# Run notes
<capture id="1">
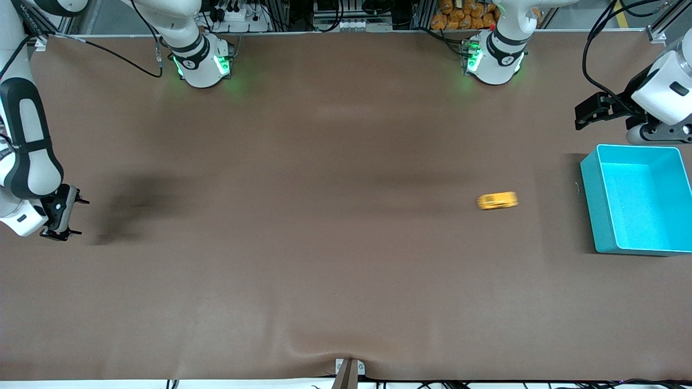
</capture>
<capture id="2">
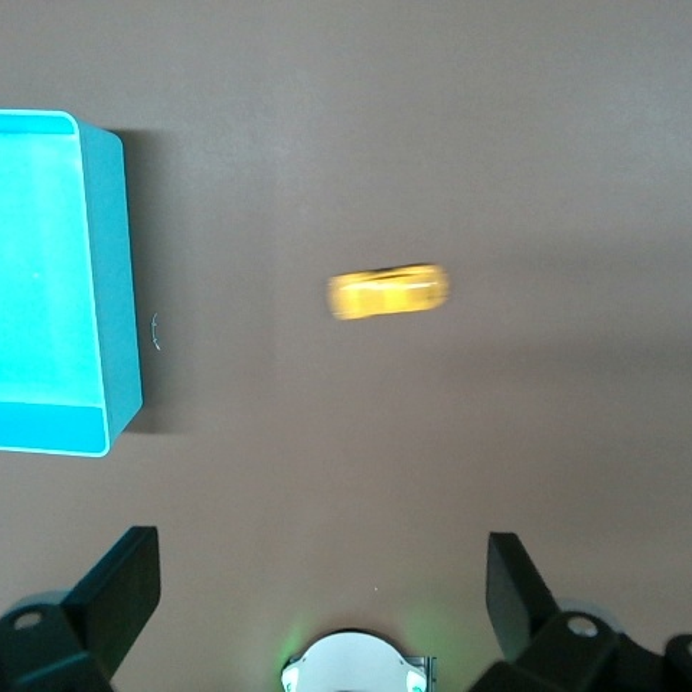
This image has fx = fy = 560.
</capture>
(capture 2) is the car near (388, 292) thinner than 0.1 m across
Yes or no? Yes
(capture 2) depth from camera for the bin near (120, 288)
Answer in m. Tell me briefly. About 0.586 m from the camera.
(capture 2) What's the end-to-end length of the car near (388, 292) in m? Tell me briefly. Roughly 0.129 m.
